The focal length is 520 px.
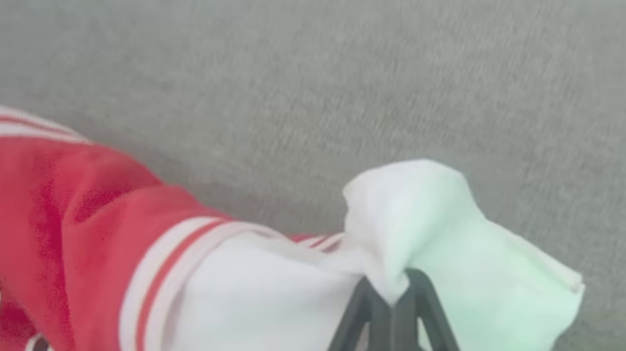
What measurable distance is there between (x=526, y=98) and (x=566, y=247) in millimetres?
68

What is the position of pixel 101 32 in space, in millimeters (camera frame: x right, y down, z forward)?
(-96, -66, 257)

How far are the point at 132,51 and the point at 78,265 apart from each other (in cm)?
13.8

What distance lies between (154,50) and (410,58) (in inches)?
4.51

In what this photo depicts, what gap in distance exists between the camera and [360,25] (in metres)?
0.244

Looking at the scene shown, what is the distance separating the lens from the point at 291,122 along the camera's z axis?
221 millimetres

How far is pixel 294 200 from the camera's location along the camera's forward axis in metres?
0.203

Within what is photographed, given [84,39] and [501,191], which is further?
[84,39]

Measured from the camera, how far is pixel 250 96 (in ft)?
0.751

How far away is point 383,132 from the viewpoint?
21.3 centimetres

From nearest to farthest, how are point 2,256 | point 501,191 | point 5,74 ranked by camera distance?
point 2,256 → point 501,191 → point 5,74

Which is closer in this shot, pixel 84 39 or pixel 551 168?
pixel 551 168

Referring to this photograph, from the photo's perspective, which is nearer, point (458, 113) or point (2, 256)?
point (2, 256)

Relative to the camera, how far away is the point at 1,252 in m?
0.161

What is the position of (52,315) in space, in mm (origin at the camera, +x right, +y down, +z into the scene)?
(-67, 37, 145)

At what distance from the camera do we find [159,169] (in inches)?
8.50

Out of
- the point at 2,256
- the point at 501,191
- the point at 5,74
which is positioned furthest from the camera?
the point at 5,74

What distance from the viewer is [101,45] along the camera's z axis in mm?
253

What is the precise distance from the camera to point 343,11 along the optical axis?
0.820 feet

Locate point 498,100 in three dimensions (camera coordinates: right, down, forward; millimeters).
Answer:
(79, -32, 216)

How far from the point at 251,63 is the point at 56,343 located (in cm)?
13.9

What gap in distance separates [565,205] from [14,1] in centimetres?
27.2

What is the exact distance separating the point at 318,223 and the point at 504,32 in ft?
0.416
